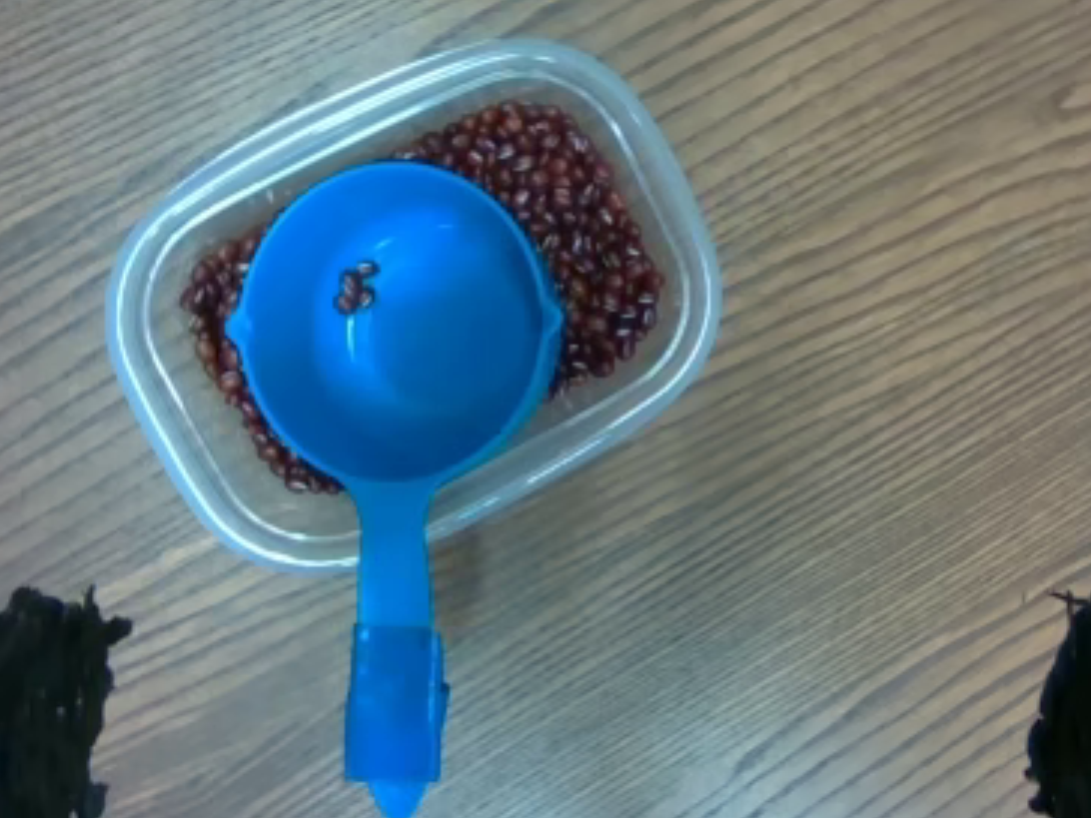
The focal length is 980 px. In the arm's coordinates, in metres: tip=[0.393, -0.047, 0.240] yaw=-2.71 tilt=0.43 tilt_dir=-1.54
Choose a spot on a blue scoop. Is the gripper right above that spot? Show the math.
Blue scoop: pixel (400, 382)
Where the gripper would land: (476, 402)
Offset right in the image ~ -0.021 m
Offset up in the image ~ 0.004 m
Image right, in the arm's axes = (cos(yaw), sin(yaw)) = (cos(-2.71), sin(-2.71)) = (-0.908, -0.418)
Image up, in the arm's axes = (-sin(yaw), cos(yaw)) = (0.418, -0.908)
Move = offset right * image right + offset up * image up = -0.021 * (-0.908, -0.418) + 0.004 * (0.418, -0.908) = (0.021, 0.005) m
Target = tip + move = (0.393, -0.047) + (0.021, 0.005) = (0.414, -0.042) m
Length of the move = sqrt(0.021**2 + 0.005**2) = 0.022 m
Lined up (within 0.02 m)? 0.022 >= 0.02, so no
